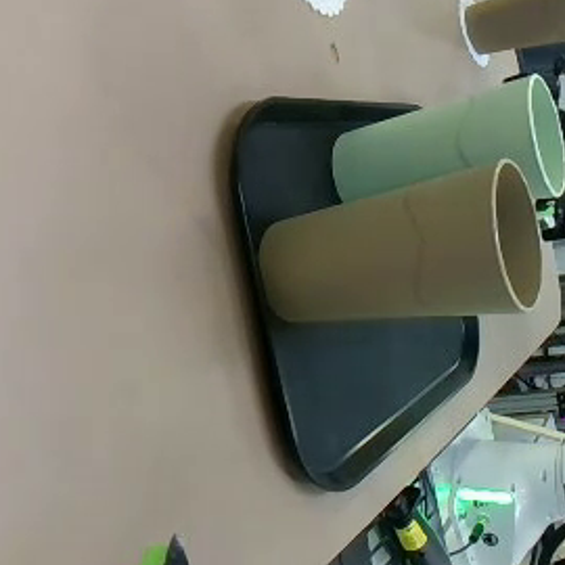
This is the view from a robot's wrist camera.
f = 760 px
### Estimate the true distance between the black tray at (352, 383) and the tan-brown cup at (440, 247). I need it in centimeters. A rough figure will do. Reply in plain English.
The straight-line distance between the black tray at (352, 383) and the tan-brown cup at (440, 247) is 18 cm.

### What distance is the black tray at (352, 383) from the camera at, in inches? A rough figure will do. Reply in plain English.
The black tray at (352, 383) has a depth from the camera of 21 in.

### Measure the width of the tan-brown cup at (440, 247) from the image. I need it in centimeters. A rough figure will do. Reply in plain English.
The span of the tan-brown cup at (440, 247) from edge to edge is 7 cm.

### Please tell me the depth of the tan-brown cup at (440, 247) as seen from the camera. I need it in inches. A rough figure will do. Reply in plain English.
The camera sees the tan-brown cup at (440, 247) at a depth of 16 in.

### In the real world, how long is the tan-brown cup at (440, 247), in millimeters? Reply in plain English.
At its longest, the tan-brown cup at (440, 247) measures roughly 167 mm.

